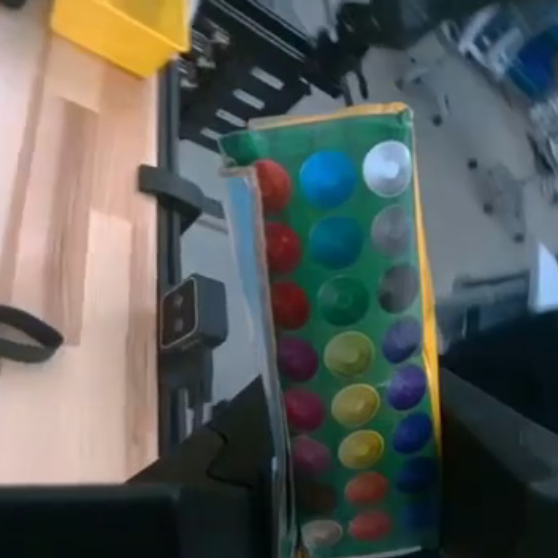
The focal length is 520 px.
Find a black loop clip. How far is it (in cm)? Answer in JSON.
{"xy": [8, 316], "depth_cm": 29.3}
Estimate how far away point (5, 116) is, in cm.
36.9
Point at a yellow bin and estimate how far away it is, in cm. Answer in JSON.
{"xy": [135, 30], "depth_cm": 43.3}
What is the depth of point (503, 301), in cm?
134.3
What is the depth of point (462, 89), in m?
4.121
